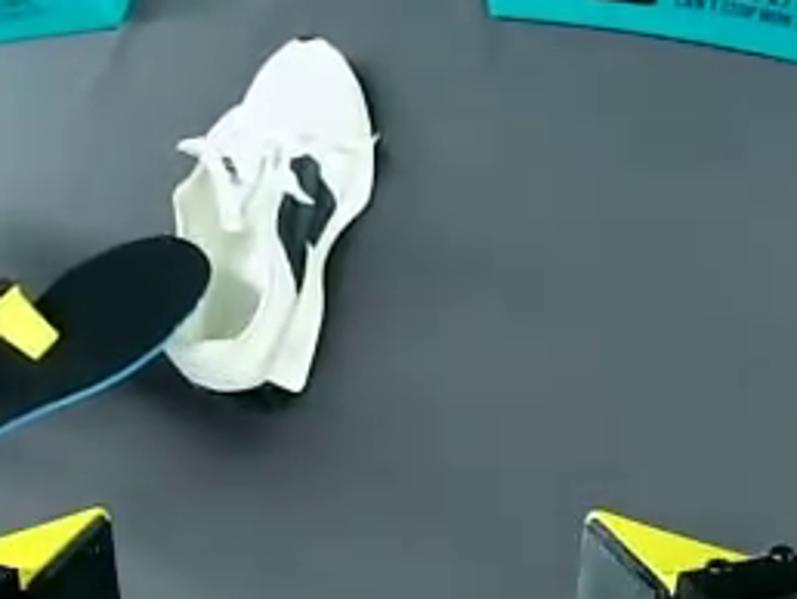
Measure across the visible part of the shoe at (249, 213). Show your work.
Actual size ≈ 13.8 cm
Edges: (173, 210), (355, 218)
Size in the image = √((355 − 173)² + (218 − 210)²) = 182 px
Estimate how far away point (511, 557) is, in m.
0.418
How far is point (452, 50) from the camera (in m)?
0.515
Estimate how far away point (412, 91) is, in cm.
51.8
